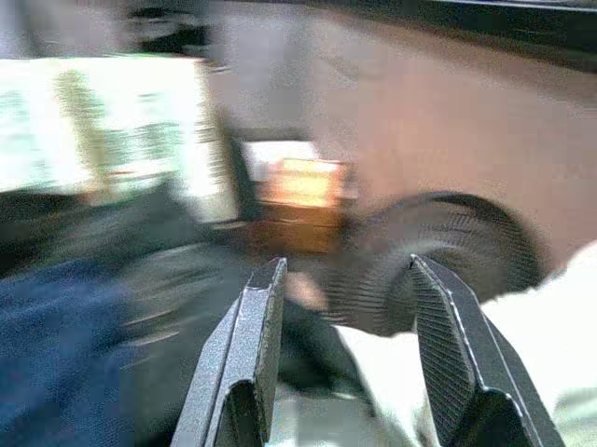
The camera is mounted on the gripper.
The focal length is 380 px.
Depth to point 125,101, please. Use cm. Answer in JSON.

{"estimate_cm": 33}

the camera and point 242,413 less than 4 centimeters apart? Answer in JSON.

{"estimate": false}

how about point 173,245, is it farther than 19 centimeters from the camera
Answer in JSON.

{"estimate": true}

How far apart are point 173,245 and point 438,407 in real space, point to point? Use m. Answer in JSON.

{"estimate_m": 0.19}

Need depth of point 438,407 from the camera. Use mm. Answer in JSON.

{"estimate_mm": 83}

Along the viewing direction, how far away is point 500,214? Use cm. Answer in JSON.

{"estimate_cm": 53}

